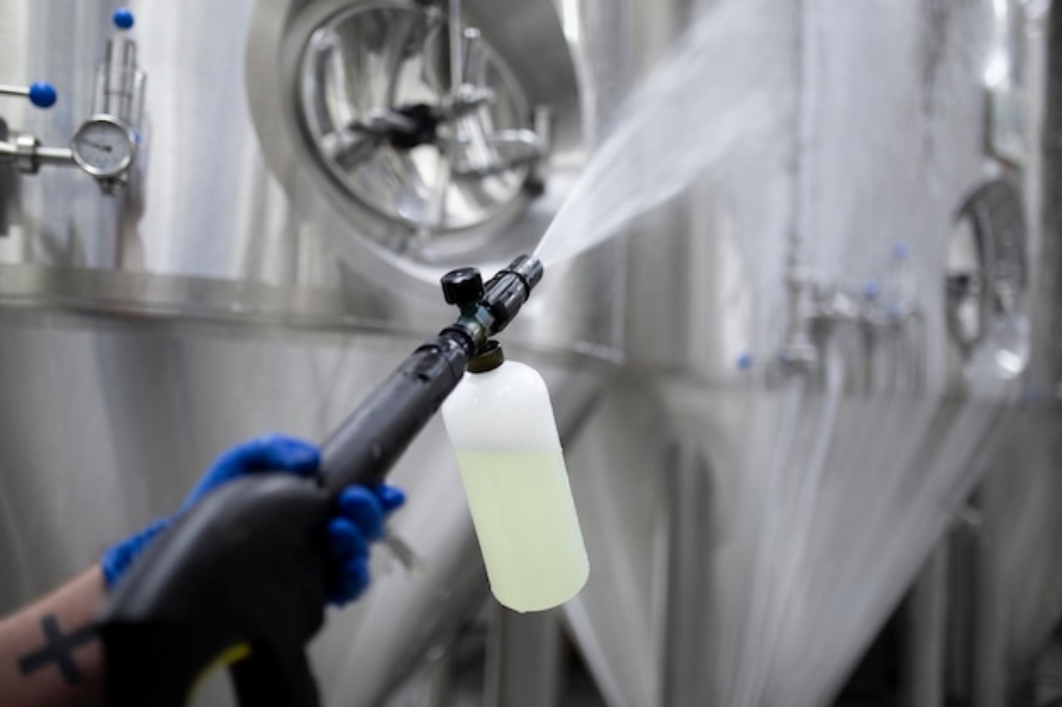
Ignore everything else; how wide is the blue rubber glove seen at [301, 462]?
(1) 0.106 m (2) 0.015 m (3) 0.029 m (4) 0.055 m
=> (1)
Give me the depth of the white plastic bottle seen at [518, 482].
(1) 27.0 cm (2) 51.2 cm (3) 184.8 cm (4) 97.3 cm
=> (4)
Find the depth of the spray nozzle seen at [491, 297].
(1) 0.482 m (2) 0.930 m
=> (2)
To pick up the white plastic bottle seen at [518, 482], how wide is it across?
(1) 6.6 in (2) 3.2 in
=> (2)
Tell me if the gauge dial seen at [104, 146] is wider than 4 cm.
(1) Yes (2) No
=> (1)
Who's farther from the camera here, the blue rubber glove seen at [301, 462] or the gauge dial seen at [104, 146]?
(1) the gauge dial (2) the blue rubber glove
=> (1)
